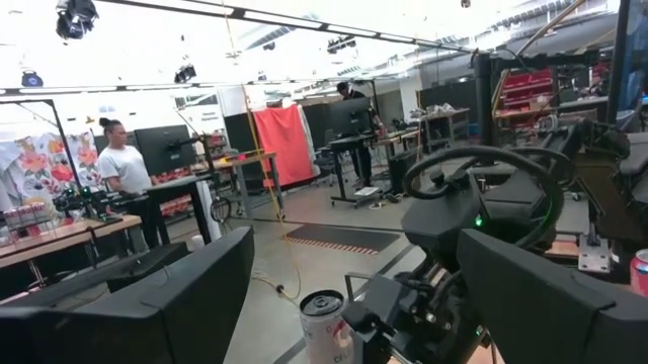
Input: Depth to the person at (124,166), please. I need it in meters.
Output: The depth is 2.92 m.
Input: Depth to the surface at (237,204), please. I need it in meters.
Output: The depth is 4.87 m.
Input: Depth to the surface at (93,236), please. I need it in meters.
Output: The depth is 2.31 m.
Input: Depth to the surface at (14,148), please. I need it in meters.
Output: The depth is 3.26 m.
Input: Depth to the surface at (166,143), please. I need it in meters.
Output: The depth is 3.09 m.
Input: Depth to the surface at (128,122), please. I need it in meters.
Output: The depth is 4.61 m.
